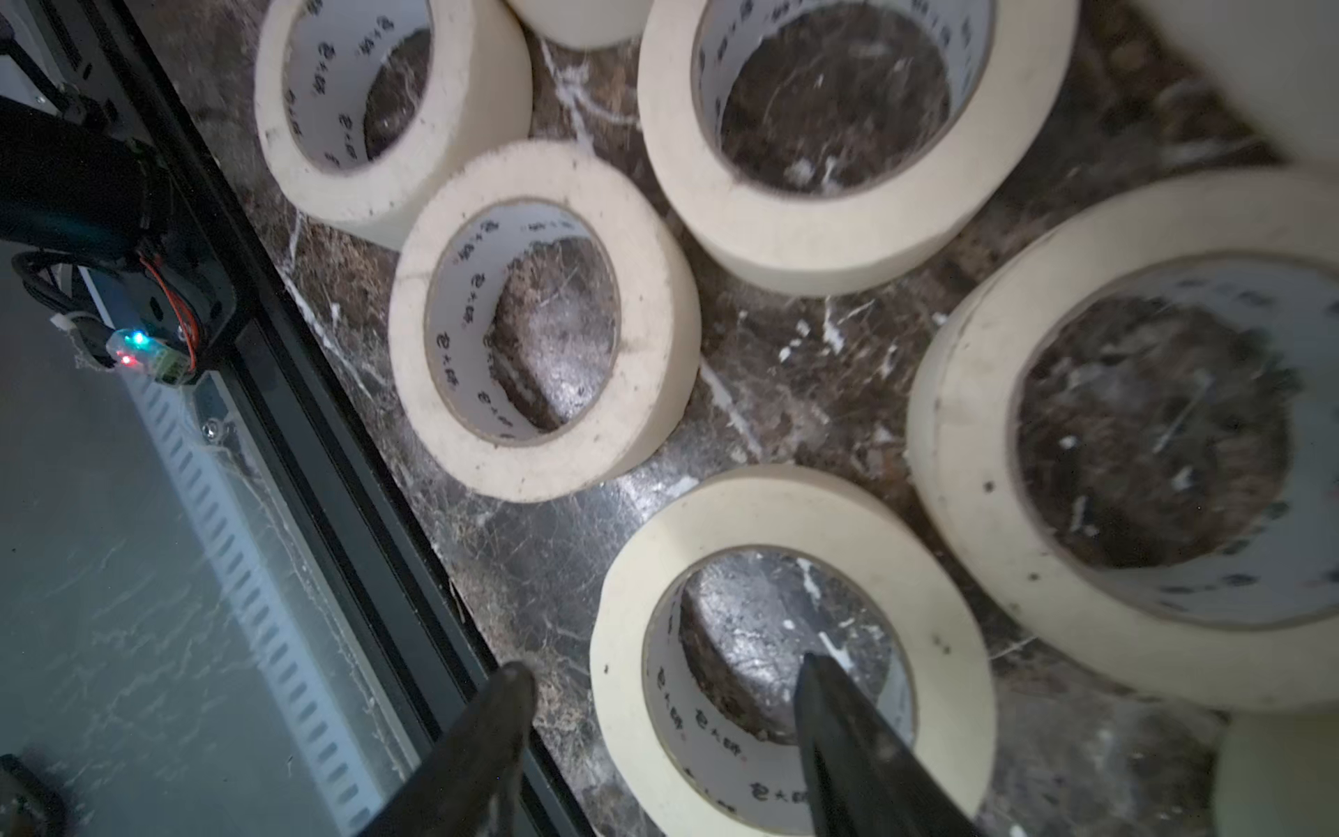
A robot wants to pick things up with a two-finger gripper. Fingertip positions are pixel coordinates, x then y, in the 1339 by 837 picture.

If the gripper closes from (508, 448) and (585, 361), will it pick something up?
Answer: No

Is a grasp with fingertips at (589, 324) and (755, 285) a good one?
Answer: No

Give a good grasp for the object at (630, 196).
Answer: [[573, 269], [601, 149]]

